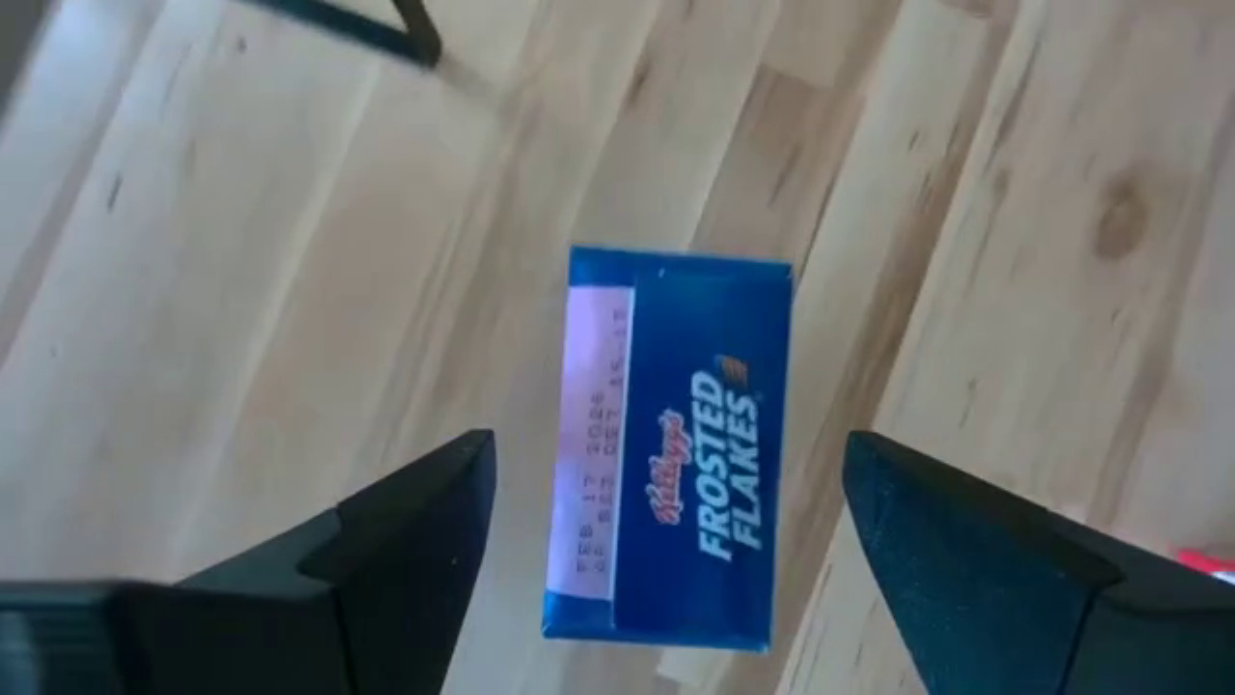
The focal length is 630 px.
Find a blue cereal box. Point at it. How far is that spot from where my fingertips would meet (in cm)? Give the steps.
Where the fingertips would meet: at (679, 462), depth ≈ 11.0 cm
Blue cereal box: at (672, 448), depth ≈ 10.7 cm
Forward = object depth - fingertip depth = 10.7 - 11.0 = -0.3 cm
Right of the fingertips ≈ -0.1 cm
Down from the fingertips ≈ -0.3 cm
Total distance = sqrt(forward^2 + right^2 + down^2) = sqrt((-0.3)^2 + (-0.1)^2 + (-0.3)^2) = 0.4 cm
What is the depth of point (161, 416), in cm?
23.0
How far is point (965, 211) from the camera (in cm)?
23.9
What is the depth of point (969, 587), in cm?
7.5
